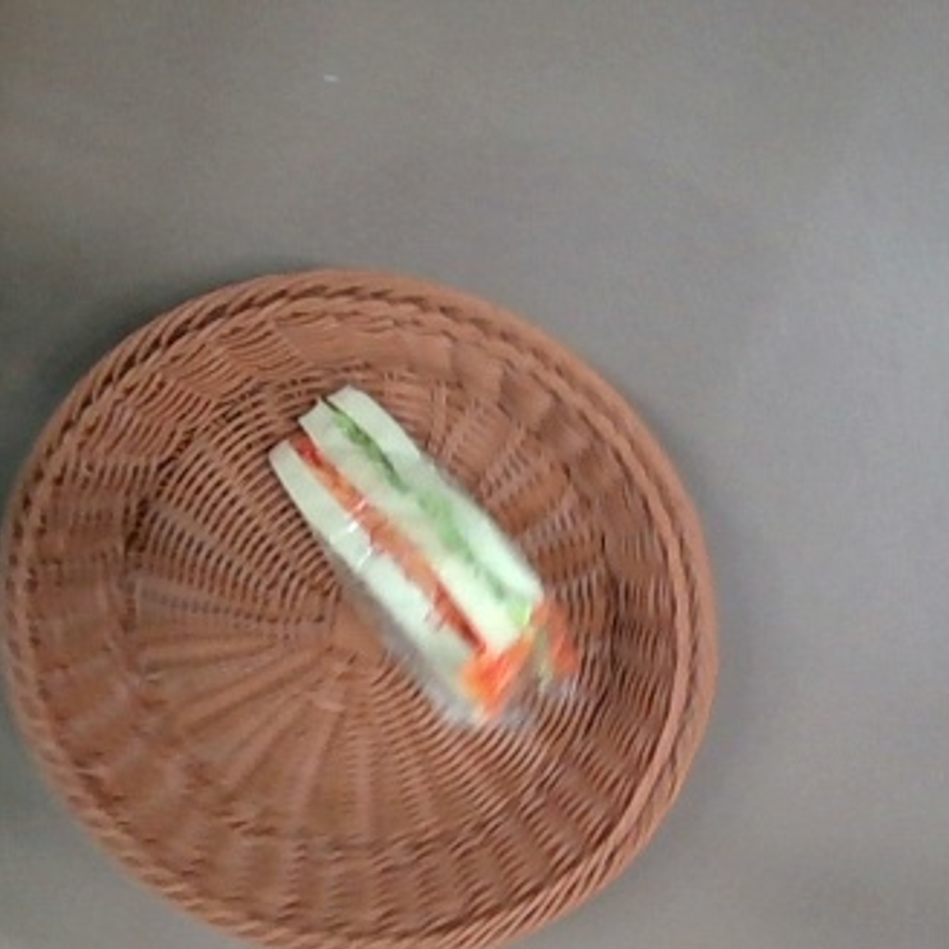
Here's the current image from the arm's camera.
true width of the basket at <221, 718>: 29 cm
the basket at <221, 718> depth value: 51 cm
